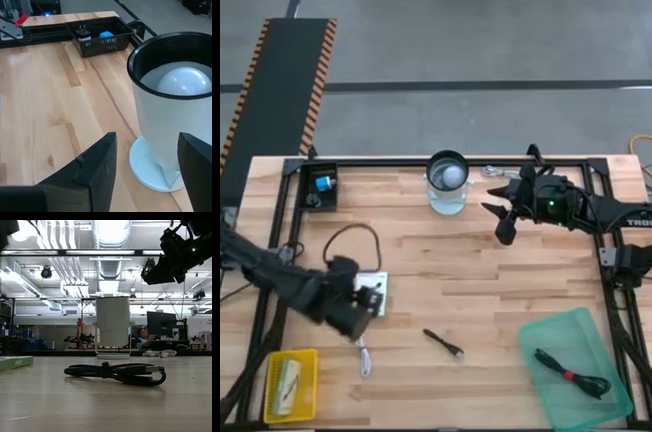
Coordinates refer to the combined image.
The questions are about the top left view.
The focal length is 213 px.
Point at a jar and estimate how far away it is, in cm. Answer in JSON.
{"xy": [185, 108], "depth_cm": 17.9}
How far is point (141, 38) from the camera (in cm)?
64.0
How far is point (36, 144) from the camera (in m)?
0.34
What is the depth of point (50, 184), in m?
0.06
